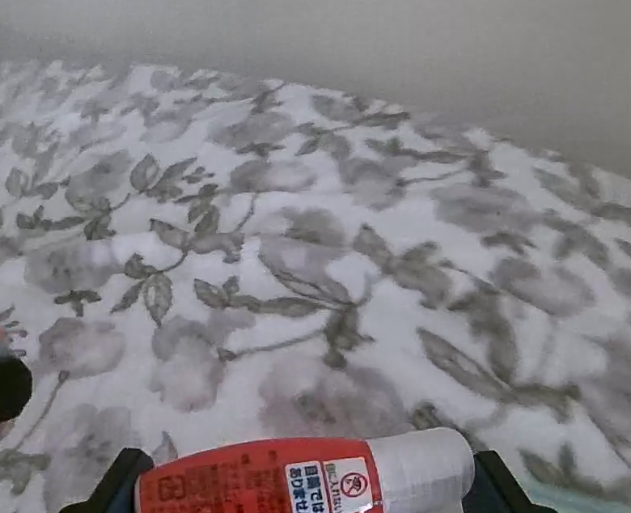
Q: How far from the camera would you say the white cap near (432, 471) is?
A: 3.8 inches
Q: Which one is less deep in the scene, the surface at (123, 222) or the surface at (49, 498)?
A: the surface at (49, 498)
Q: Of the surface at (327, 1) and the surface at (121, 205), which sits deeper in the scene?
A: the surface at (327, 1)
